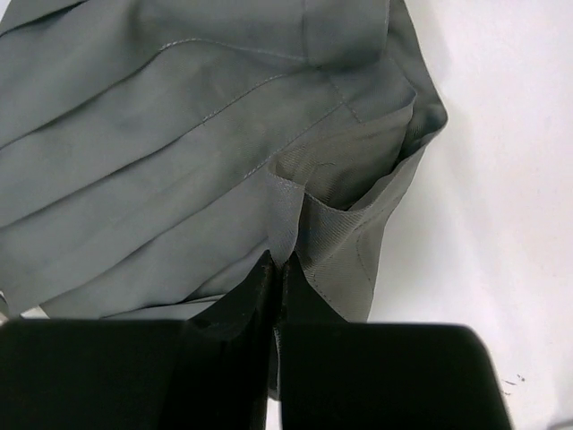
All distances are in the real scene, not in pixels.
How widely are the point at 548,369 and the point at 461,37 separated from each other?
31.1 centimetres

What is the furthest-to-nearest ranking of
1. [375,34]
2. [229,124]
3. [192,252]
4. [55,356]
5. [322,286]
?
[192,252] → [229,124] → [375,34] → [322,286] → [55,356]

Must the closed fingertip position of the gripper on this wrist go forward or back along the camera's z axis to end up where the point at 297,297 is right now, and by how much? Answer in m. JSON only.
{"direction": "back", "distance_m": 0.057}

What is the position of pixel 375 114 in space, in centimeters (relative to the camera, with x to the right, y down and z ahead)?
(5.3, -6.4, 22.8)

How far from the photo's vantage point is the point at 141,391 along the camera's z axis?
3.0cm

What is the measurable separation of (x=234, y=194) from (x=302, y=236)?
0.376 feet

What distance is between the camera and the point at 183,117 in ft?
0.737

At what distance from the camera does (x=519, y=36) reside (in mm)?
219

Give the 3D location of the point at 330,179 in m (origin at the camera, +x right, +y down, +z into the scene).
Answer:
(0.018, -0.017, 0.178)

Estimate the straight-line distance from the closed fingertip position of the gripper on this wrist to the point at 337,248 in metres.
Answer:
0.025

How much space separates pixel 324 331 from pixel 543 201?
0.969ft

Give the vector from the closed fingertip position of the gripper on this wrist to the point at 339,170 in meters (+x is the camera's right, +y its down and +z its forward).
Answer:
(0.029, -0.041, 0.032)

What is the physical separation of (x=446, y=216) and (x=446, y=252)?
0.106ft

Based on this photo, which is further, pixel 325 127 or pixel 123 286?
pixel 123 286

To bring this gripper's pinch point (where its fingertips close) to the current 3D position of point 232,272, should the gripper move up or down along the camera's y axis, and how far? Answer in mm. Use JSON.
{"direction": "down", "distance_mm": 26}

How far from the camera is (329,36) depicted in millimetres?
205

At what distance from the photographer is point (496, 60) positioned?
22.5cm

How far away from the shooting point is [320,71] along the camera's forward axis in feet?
0.737

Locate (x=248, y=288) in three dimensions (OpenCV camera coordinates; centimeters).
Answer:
(-1.3, 2.1, 10.0)

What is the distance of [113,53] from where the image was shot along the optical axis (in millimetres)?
210

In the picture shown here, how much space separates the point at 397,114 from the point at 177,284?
19.5 centimetres

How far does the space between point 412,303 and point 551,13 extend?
22.8cm

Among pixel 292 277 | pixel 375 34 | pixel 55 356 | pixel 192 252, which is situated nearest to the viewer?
pixel 55 356

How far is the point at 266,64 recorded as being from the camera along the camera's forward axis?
0.730 feet

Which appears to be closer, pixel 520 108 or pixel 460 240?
pixel 520 108

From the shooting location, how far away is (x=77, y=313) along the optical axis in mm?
297

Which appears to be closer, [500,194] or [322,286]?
[322,286]
